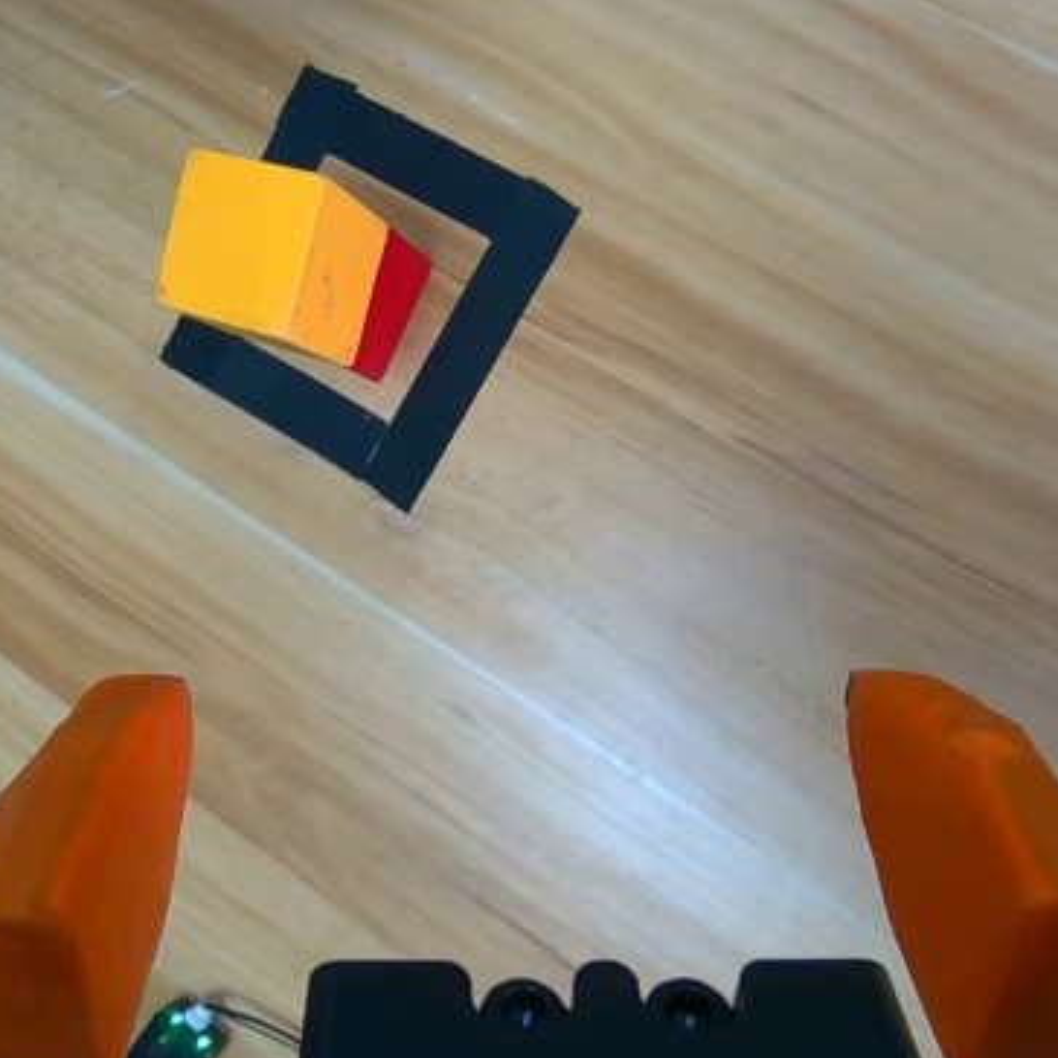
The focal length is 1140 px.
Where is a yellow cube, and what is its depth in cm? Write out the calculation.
Location: (274, 248)
Endpoints: (172, 228), (372, 279)
Apparent span = sqrt((372 - 172)^2 + (279 - 228)^2) = 206 px
Real span: about 5.1 cm
Distance from the camera = focal length * real span / apparent span = 1140 * 5.1 / 206 = 28.2 cm
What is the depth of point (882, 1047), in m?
0.076
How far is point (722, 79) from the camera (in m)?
0.315
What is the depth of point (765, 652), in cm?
32.1
